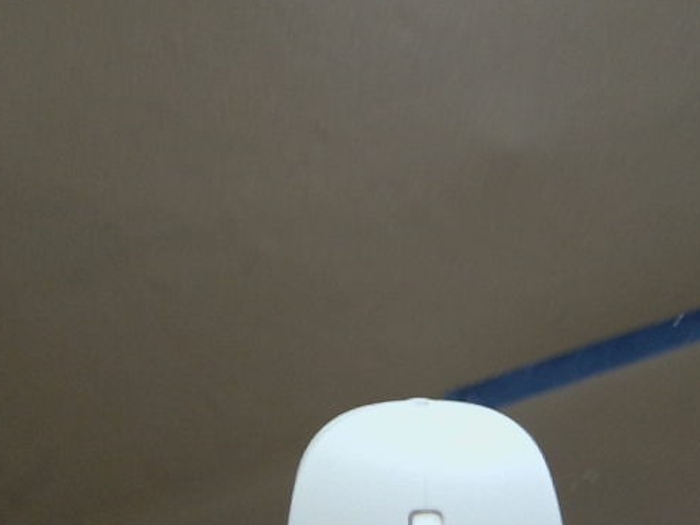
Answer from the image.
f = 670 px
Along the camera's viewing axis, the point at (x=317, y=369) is 8 inches out.
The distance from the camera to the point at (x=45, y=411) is 8 inches.
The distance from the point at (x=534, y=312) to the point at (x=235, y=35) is 5 inches.
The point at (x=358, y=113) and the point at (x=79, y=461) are 6 inches apart.
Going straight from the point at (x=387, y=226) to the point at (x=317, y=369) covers 2 inches.
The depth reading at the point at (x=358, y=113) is 9 inches.
